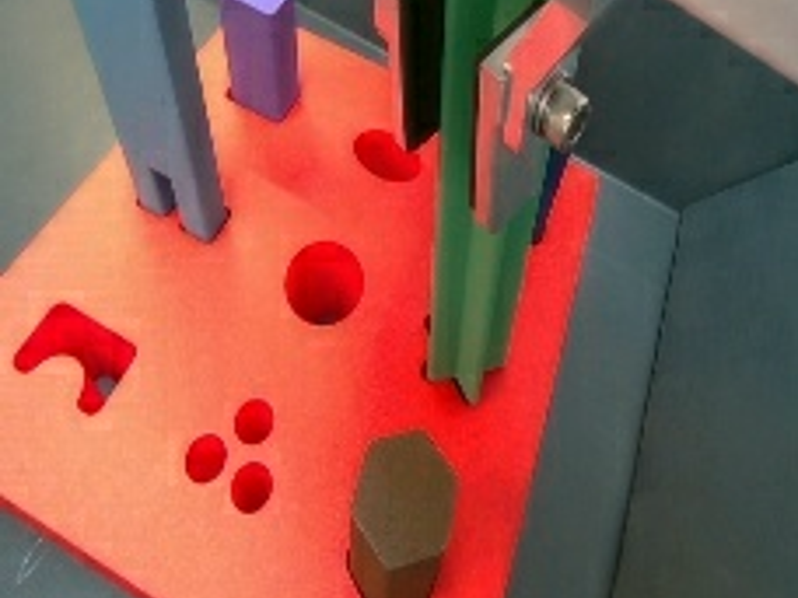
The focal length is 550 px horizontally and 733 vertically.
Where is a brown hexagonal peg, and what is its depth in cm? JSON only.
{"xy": [404, 512], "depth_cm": 15.7}
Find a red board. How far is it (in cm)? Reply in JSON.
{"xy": [190, 333], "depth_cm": 23.0}
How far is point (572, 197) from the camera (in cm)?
29.6
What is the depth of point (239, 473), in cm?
20.9
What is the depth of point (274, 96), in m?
0.280
